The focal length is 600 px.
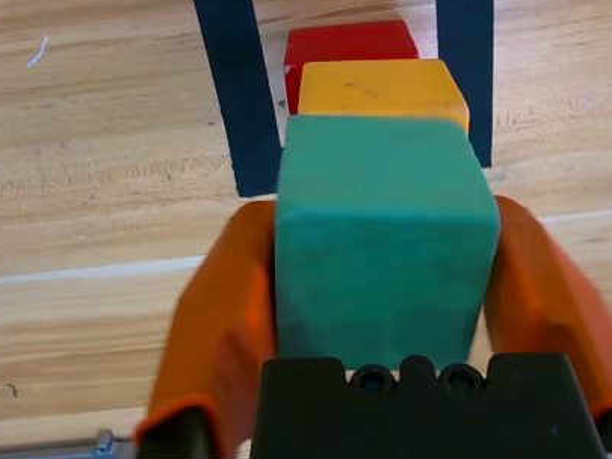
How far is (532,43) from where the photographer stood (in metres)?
0.203

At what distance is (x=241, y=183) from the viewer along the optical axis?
0.240 meters

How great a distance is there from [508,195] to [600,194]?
3.9 centimetres

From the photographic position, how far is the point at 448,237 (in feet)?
0.360

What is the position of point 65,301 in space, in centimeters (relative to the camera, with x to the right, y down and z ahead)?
(-10.9, 3.2, 27.8)

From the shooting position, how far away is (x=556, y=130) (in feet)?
0.729

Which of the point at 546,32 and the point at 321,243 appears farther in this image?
the point at 546,32

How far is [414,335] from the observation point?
125mm

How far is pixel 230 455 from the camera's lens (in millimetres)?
94

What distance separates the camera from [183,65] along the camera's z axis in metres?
0.213

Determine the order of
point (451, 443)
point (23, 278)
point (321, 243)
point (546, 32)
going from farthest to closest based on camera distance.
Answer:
point (23, 278) > point (546, 32) > point (321, 243) > point (451, 443)

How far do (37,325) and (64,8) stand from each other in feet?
0.503

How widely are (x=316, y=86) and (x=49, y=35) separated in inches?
4.55

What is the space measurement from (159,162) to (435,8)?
12.0 centimetres

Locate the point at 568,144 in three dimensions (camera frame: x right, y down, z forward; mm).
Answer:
(103, -33, 225)

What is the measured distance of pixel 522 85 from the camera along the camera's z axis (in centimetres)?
21.2

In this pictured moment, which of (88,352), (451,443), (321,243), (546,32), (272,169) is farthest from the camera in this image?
(88,352)

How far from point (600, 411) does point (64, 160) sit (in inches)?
8.29

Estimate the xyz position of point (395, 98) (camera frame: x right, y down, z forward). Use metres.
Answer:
(0.022, -0.032, 0.141)

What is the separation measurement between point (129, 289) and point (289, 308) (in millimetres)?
170

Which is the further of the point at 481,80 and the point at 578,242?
the point at 578,242

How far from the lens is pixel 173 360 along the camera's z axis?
98 mm

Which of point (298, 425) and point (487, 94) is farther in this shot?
point (487, 94)
